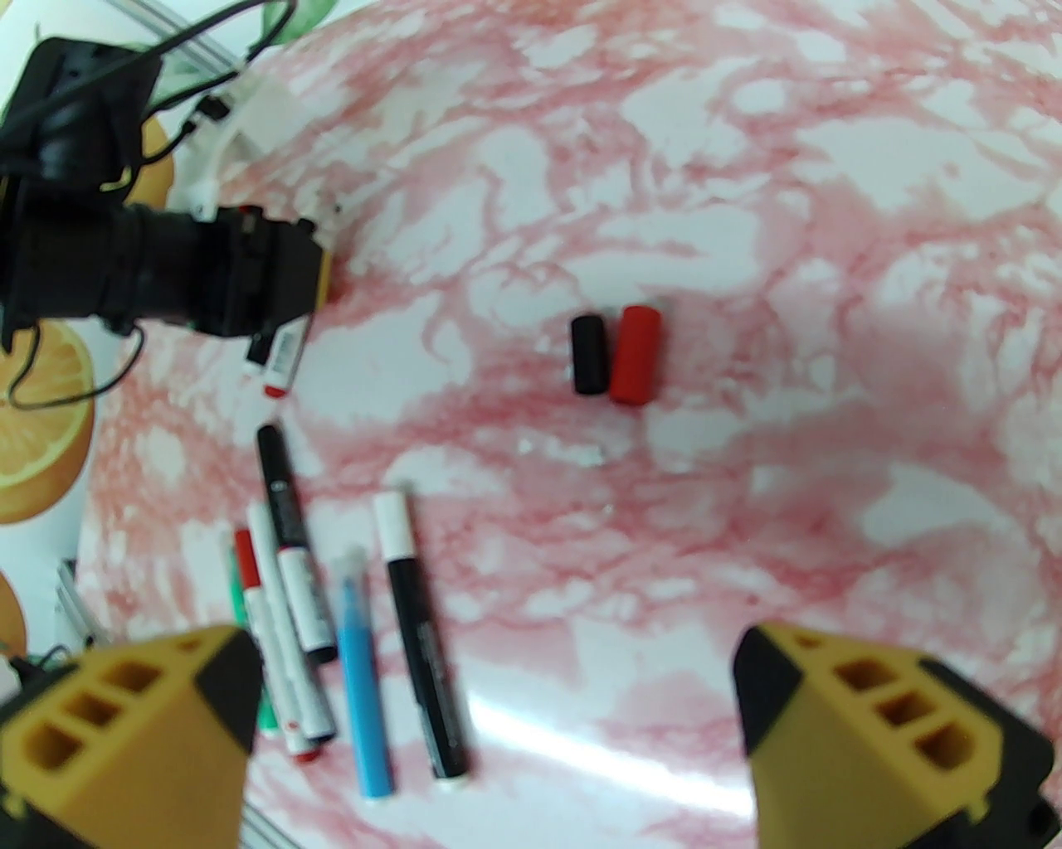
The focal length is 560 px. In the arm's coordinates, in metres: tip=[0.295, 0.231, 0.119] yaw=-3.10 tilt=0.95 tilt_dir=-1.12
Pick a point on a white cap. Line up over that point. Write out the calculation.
White cap: pixel (394, 526)
Where the gripper would land: (661, 629)
Error right in the picture ≈ -0.114 m
Error up in the picture ≈ 0.047 m
Picture right, in the arm's axes = (cos(yaw), sin(yaw)) = (cos(-3.10), sin(-3.10)) = (-0.999, -0.042)
Picture up, in the arm's axes = (-sin(yaw), cos(yaw)) = (0.042, -0.999)
Move = error right × picture right + error up × picture up = -0.114 × (-0.999, -0.042) + 0.047 × (0.042, -0.999) = (0.116, -0.042) m
New position = tip + move = (0.295, 0.231) + (0.116, -0.042) = (0.411, 0.189) m
Length of the move = √(0.116² + (-0.042)²) = 0.123 m
Lined up before the move (within 0.02 m)? 0.123 ≥ 0.02, so no
